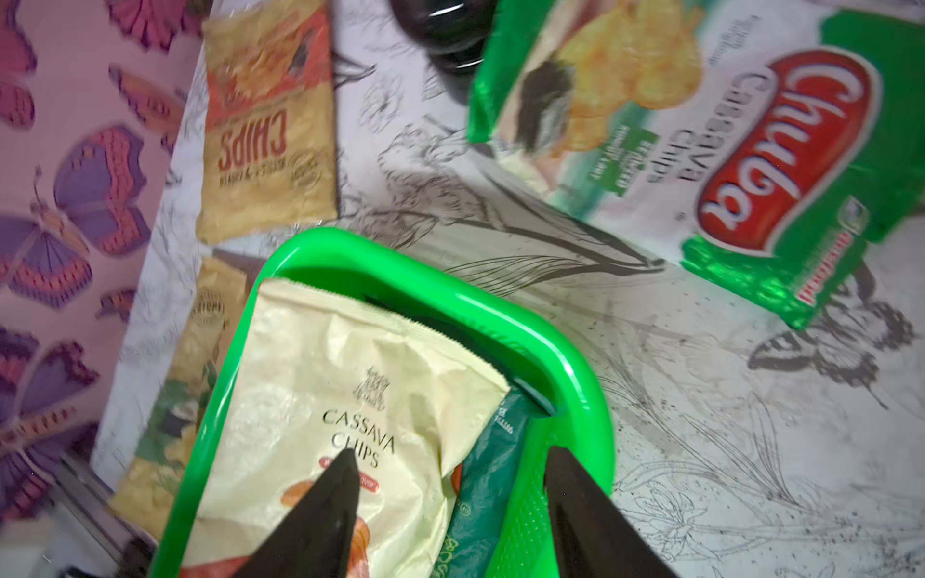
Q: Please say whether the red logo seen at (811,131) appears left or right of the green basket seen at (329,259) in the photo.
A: right
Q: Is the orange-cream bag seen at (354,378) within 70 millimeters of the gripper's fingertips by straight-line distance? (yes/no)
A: no
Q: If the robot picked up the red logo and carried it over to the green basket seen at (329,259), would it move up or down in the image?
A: down
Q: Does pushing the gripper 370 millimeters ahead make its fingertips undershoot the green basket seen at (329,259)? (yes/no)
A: no
